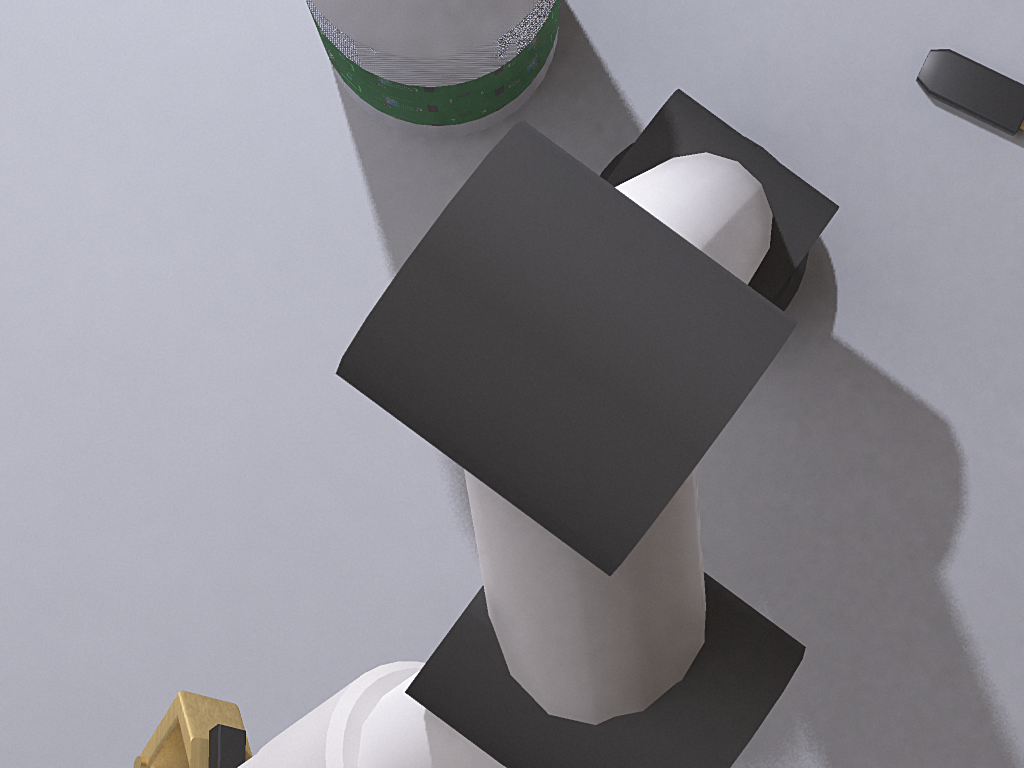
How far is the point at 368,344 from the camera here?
74.8 cm

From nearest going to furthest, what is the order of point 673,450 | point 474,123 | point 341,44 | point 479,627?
1. point 673,450
2. point 479,627
3. point 341,44
4. point 474,123

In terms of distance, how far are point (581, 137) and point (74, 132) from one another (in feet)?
0.619

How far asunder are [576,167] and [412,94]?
533 mm

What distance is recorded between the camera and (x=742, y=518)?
4.631 feet

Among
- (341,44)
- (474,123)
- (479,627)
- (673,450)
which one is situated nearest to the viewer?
(673,450)

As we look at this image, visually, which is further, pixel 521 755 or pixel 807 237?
pixel 807 237

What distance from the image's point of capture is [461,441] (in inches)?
29.63

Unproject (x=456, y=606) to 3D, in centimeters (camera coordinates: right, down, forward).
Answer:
(-2.1, 8.2, 141.0)

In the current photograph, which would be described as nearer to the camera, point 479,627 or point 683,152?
point 479,627

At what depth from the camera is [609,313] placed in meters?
0.738

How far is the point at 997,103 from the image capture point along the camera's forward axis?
1.409 metres

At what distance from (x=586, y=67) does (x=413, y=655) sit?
0.228 m

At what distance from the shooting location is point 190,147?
141.8 centimetres

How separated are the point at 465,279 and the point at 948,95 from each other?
698 mm

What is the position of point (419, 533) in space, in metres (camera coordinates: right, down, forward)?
(-0.034, 0.055, 1.412)

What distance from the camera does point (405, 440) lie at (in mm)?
1413

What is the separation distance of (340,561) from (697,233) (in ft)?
1.698

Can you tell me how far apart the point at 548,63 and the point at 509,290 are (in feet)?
2.215

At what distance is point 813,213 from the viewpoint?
128.9 cm

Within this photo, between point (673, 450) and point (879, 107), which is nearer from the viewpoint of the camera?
point (673, 450)

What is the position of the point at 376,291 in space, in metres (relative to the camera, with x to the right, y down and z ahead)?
(-0.050, -0.034, 1.416)

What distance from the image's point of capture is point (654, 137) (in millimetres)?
1283
